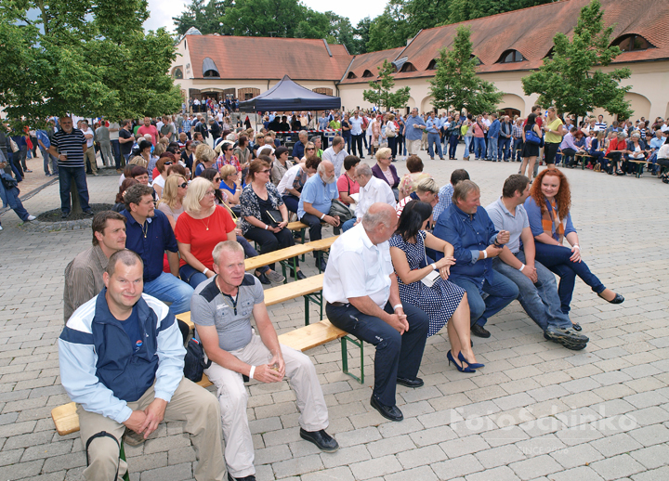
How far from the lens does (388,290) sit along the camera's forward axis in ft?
12.9

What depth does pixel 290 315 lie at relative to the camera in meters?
5.47

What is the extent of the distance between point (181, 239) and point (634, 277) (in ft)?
19.8

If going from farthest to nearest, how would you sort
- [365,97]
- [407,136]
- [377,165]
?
1. [365,97]
2. [407,136]
3. [377,165]

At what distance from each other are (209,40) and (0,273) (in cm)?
4350

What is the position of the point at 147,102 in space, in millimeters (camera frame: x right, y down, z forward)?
(-5897, -4346, 14391)

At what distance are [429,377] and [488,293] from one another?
118cm

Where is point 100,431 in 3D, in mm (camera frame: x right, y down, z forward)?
(-1368, 1117, 2674)

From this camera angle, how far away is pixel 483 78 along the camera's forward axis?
31.6 m

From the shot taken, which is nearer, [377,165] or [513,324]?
[513,324]

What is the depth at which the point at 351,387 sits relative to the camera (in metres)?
4.07

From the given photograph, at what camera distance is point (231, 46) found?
45031 millimetres

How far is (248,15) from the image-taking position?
205 feet

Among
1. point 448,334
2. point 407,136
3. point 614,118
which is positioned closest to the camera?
point 448,334

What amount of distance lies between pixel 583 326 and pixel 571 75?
15113 mm

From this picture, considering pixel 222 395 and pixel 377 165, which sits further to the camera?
pixel 377 165

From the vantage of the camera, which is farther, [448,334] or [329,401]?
[448,334]

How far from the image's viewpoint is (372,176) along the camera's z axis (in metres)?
6.59

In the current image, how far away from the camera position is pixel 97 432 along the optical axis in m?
2.68

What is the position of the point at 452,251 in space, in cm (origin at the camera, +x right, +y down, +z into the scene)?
(117, 11, 451)

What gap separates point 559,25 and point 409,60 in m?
12.0

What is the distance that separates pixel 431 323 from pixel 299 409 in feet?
5.00

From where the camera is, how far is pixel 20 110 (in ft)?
29.2
